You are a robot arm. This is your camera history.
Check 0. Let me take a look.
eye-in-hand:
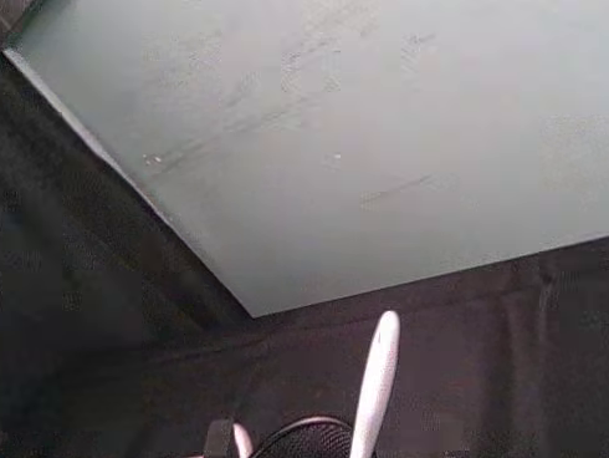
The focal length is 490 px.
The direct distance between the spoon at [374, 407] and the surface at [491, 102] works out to 56.6 cm.
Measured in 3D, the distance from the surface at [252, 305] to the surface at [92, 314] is 33.2 cm.
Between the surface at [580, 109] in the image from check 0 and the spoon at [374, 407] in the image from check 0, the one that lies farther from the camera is the surface at [580, 109] in the image from check 0.
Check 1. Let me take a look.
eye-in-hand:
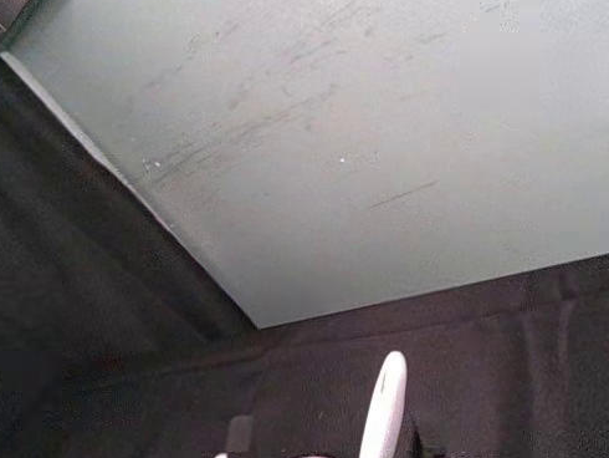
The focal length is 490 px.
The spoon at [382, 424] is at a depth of 15.2 cm.
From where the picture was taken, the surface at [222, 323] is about 103.3 cm away.
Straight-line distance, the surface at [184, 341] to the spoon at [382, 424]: 92.6 cm.
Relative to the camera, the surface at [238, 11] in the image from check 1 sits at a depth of 66.3 cm.
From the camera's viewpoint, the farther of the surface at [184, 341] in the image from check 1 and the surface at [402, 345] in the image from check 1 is the surface at [184, 341] in the image from check 1.
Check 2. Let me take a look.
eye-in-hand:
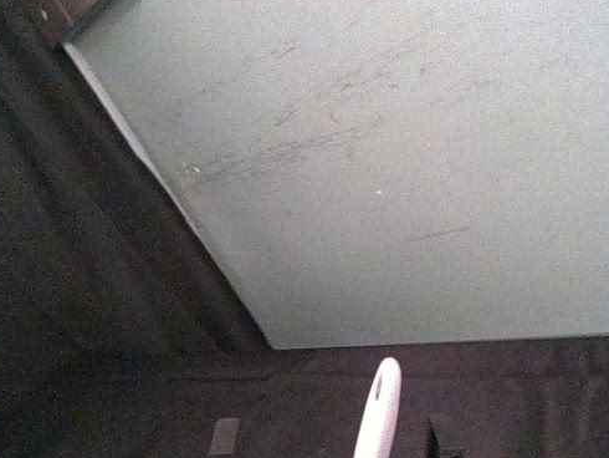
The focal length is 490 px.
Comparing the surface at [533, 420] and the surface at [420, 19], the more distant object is the surface at [420, 19].
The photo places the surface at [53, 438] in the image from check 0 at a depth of 67.3 cm.
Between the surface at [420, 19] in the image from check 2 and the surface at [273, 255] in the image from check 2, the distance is 49.1 cm.
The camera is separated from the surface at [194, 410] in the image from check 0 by 52.5 cm.
